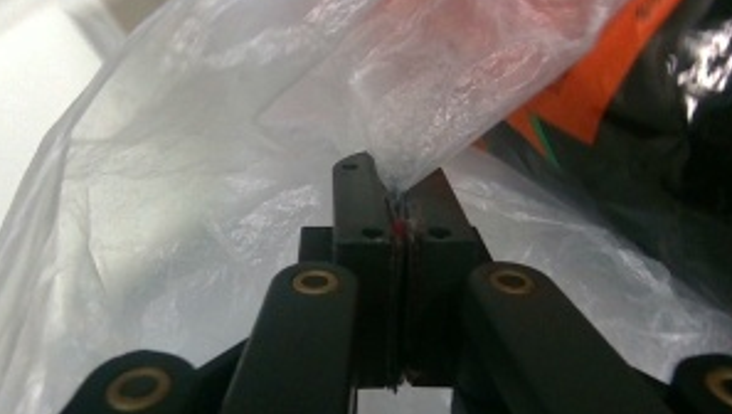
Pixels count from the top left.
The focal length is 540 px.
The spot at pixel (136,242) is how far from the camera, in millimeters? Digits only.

178

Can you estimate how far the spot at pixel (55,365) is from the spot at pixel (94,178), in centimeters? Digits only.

6.6

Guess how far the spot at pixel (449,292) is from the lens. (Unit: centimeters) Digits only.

8.2

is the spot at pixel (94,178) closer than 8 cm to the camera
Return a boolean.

false

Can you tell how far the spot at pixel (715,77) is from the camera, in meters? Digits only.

0.102

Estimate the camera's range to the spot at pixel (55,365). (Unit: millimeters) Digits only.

162

